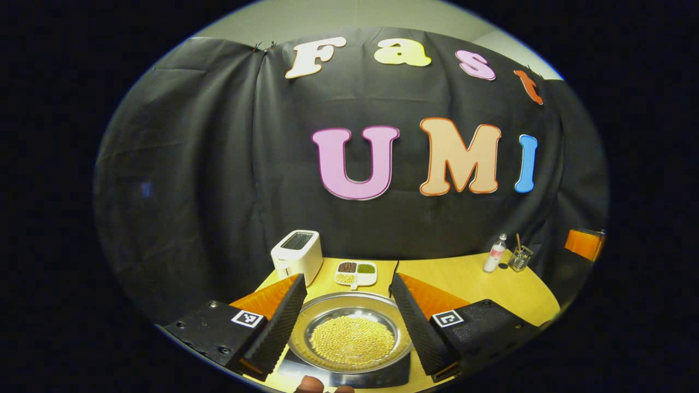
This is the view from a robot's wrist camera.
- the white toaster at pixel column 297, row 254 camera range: 50.0 centimeters.
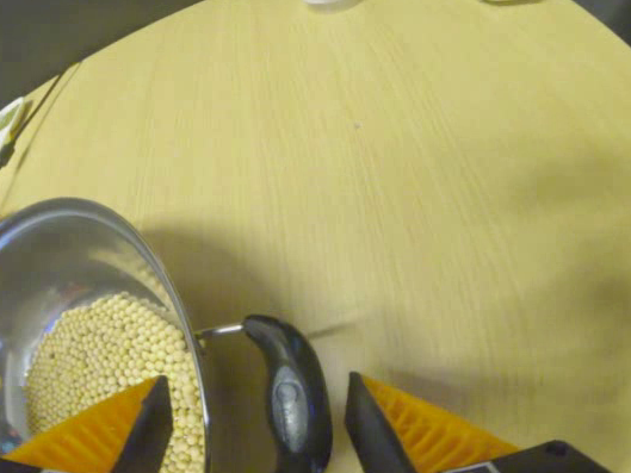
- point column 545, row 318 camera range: 16.2 centimeters.
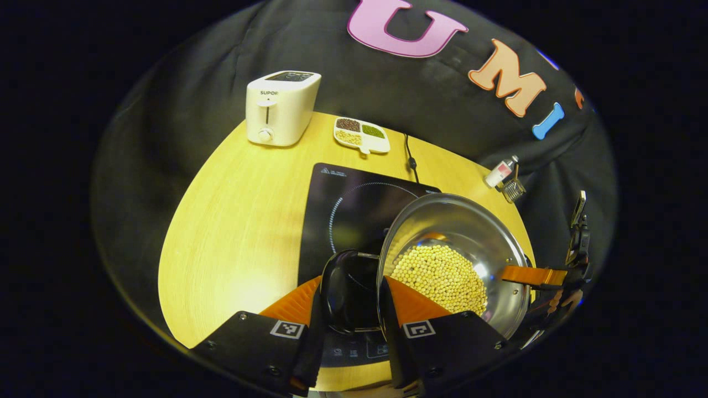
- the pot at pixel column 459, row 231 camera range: 23.1 centimeters.
